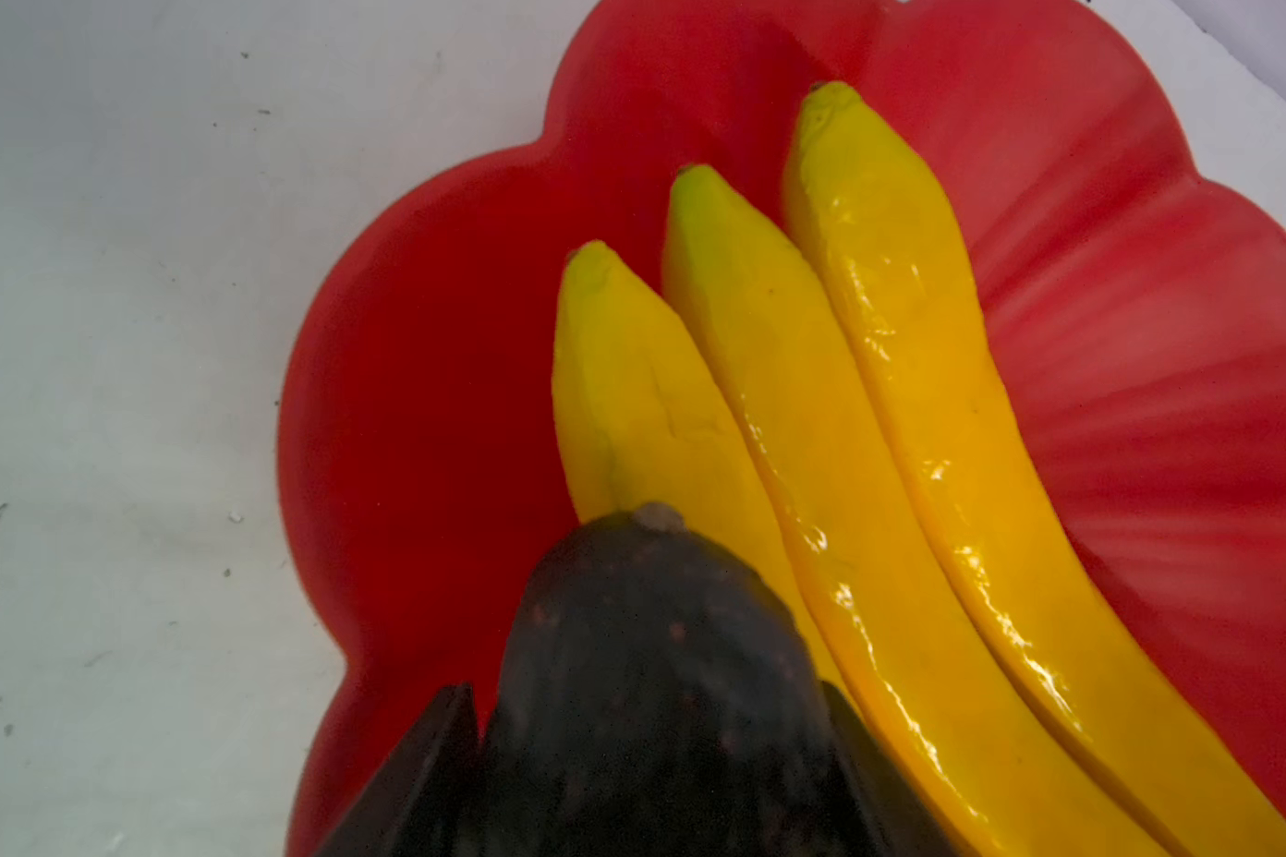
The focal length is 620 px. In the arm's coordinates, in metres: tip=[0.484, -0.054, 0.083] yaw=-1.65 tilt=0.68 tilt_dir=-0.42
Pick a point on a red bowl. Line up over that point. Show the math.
Red bowl: pixel (1158, 398)
Going straight down, the gripper lands at: (635, 729)
Error right in the image: about 0.159 m
Error up in the image: about 0.055 m
Image right, in the arm's axes = (cos(yaw), sin(yaw)) = (cos(-1.65), sin(-1.65)) = (-0.079, -0.997)
Image up, in the arm's axes = (-sin(yaw), cos(yaw)) = (0.997, -0.079)
Move = error right * image right + error up * image up = 0.159 * (-0.079, -0.997) + 0.055 * (0.997, -0.079) = (0.042, -0.163) m
Goal = tip + move = (0.484, -0.054) + (0.042, -0.163) = (0.526, -0.217) m
Length of the move = sqrt(0.042^2 + (-0.163)^2) = 0.168 m
Lined up before the move (within 0.02 m)? 0.168 >= 0.02, so no
